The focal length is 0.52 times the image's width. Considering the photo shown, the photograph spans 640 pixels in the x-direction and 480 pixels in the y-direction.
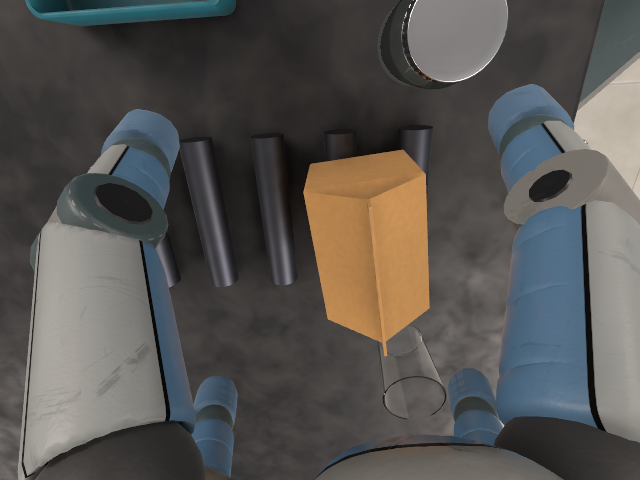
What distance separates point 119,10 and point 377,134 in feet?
0.769

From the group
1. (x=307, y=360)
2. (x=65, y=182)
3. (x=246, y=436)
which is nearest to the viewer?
(x=65, y=182)

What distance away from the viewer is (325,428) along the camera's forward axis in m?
0.539

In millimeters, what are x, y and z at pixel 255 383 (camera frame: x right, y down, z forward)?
(-95, 210, 500)

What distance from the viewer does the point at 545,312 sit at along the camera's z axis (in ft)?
0.179

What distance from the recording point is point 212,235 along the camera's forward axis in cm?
35.7

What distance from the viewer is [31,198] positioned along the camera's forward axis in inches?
15.02

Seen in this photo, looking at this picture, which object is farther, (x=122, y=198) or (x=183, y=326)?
(x=183, y=326)

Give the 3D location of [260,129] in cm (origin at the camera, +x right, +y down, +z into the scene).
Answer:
(-5.9, -11.0, 34.1)

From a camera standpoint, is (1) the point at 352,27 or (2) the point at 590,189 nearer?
(2) the point at 590,189

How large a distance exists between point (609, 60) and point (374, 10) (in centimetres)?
83.6

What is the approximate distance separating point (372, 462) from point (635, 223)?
0.065 m

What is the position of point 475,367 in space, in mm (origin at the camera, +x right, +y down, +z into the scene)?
(215, 177, 472)

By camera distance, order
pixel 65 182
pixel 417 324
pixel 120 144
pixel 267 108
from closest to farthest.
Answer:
pixel 120 144 → pixel 267 108 → pixel 65 182 → pixel 417 324

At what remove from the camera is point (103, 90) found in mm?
329

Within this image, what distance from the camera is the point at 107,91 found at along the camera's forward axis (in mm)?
330

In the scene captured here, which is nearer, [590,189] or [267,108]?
[590,189]

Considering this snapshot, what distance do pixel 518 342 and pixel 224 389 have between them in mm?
157

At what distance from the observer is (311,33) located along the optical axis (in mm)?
303

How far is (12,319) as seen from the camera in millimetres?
461

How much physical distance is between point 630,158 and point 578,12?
1.178m

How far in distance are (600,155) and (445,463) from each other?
0.068 metres

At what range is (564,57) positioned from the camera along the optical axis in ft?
1.000
